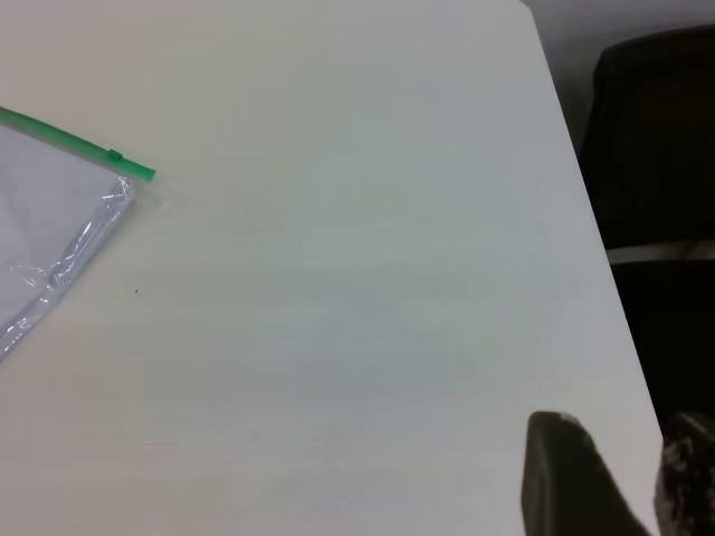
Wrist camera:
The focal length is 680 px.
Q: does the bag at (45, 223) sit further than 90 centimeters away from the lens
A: no
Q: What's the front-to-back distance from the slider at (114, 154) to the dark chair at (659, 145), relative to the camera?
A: 27.0 centimeters
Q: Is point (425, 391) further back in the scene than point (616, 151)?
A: no
